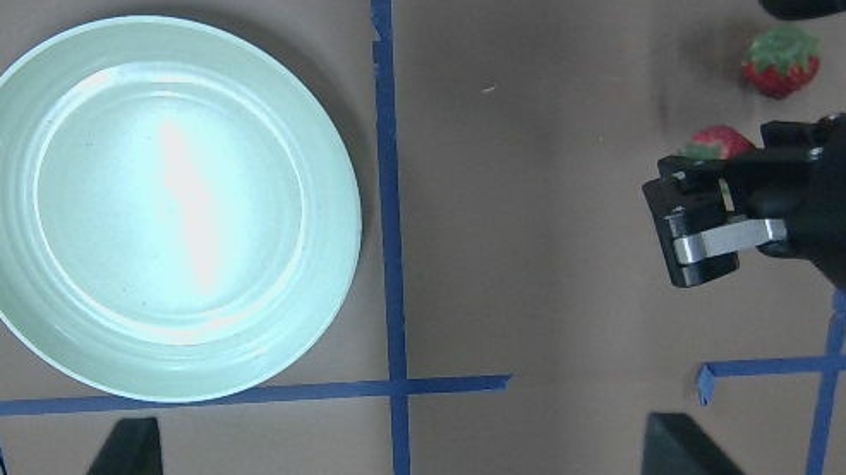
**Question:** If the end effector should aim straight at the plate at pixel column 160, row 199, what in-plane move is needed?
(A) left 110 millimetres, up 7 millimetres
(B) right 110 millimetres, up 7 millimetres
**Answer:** (A) left 110 millimetres, up 7 millimetres

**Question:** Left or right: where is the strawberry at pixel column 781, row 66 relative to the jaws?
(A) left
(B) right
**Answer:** (B) right

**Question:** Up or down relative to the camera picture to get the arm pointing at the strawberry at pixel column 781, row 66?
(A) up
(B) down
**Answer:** (A) up

